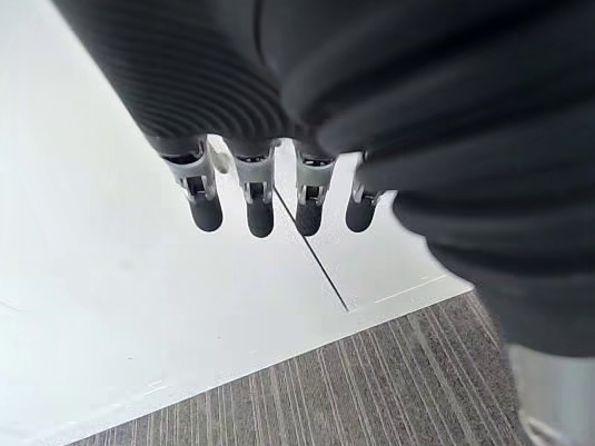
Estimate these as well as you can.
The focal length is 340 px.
what is distance of the spot at pixel (106,294) to the camera
=> 51.1 centimeters from the camera.
How far is the spot at pixel (424,152) from where the picture was taken?
=> 6.4 centimeters.
Depth to the spot at pixel (362,61), please.
=> It's about 5.7 centimeters away.
what's the real distance the spot at pixel (424,152) to the spot at pixel (432,195)
=> Best guess: 1.0 centimeters.
